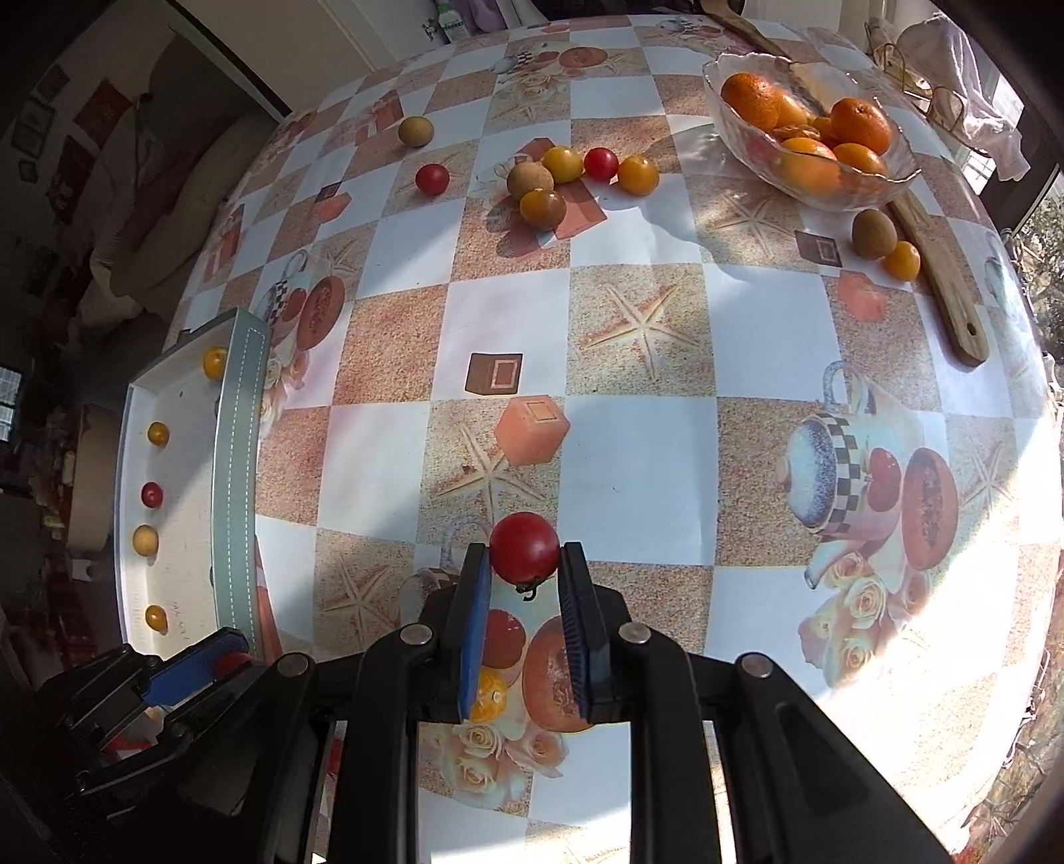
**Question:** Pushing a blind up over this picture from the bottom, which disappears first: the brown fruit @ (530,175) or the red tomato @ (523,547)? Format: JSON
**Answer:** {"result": "the red tomato"}

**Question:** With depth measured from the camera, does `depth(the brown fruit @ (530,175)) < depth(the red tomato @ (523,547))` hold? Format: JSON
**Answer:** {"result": "no"}

